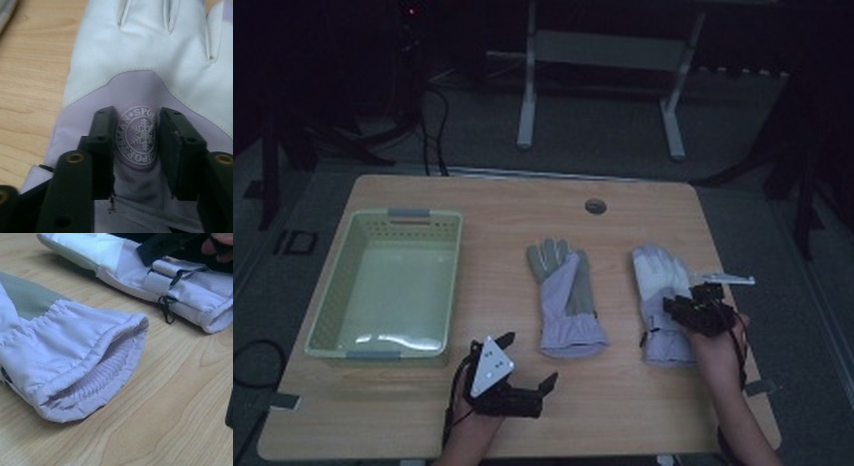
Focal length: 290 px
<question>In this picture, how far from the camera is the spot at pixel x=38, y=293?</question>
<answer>8.8 inches</answer>
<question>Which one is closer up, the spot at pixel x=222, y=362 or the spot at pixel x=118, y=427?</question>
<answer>the spot at pixel x=118, y=427</answer>
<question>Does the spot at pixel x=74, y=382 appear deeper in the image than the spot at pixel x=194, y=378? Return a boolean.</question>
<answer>false</answer>
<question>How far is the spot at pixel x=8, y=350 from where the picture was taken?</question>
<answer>6.3 inches</answer>
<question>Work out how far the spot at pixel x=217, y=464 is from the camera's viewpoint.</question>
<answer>6.5 inches</answer>
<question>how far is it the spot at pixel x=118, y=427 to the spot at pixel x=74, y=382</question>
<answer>1.6 inches</answer>
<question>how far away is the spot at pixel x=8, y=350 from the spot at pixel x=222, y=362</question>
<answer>6.8 inches</answer>
